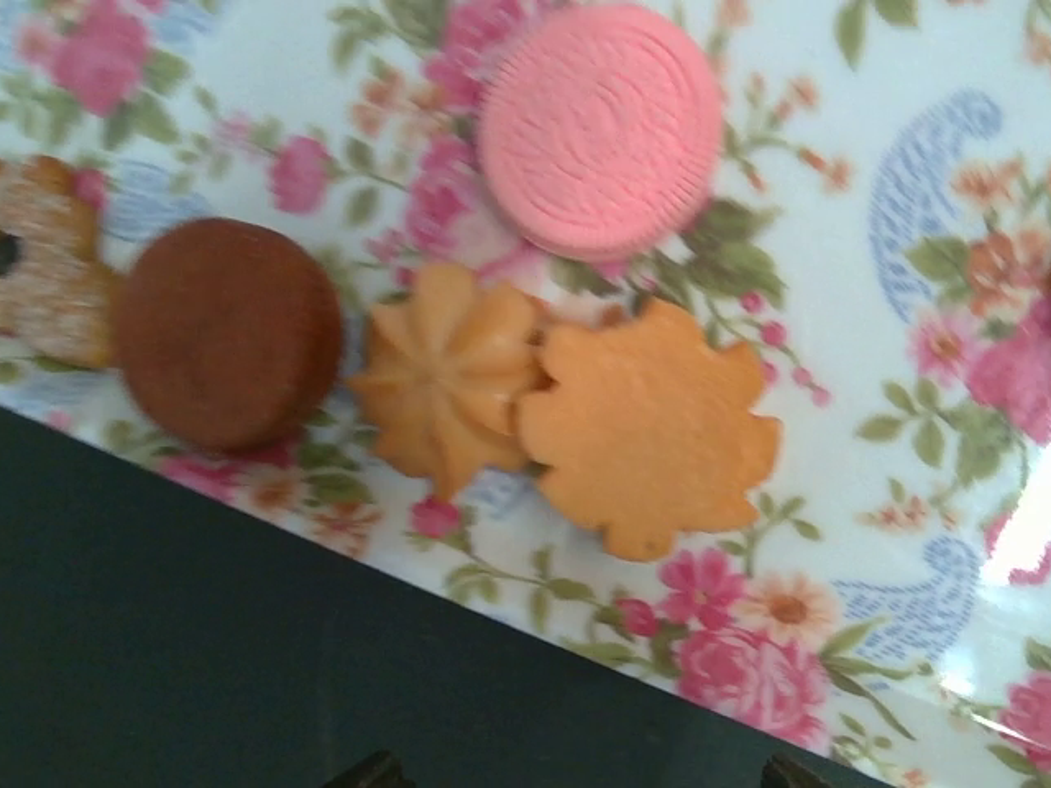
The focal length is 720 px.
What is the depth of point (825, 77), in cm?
12.6
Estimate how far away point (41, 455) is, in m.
0.166
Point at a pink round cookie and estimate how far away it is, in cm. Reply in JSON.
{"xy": [603, 99], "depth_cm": 12.7}
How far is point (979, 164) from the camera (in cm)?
12.2
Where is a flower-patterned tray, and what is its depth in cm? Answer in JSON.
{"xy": [974, 619], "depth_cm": 12.5}
